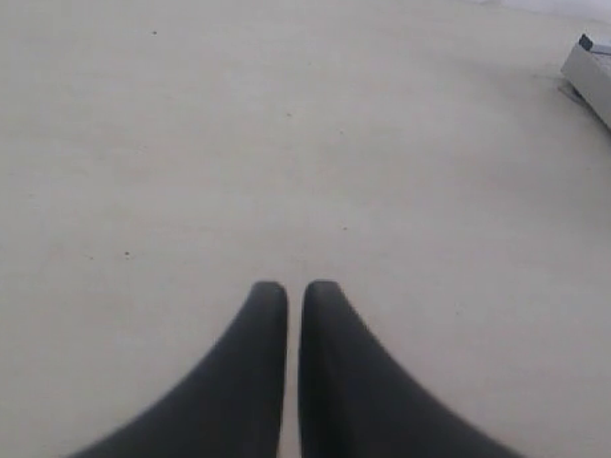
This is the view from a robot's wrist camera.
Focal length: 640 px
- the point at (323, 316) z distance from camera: 10.1cm.
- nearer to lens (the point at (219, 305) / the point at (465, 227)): The point at (219, 305).
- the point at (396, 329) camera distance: 33.8cm.
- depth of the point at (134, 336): 30.1cm.
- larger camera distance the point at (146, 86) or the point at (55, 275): The point at (146, 86).
